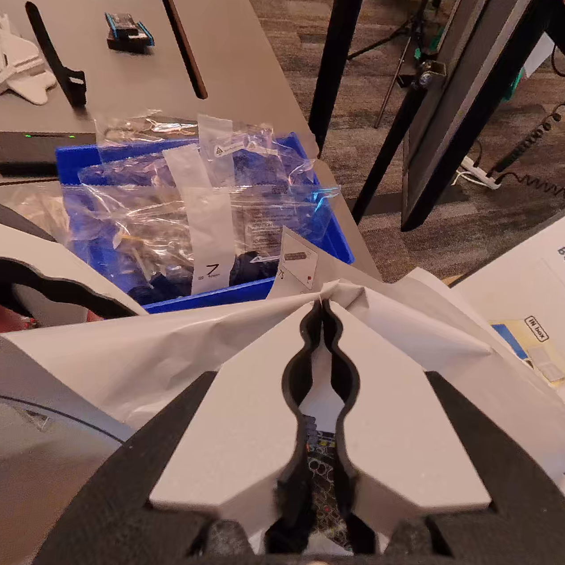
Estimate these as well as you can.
Relative to the camera, point (478, 114) sits at a depth of 16 in.
From the lens, point (50, 388) is about 5 in away.
Compared with point (351, 257), point (505, 129) is farther from the lens by 68 in.
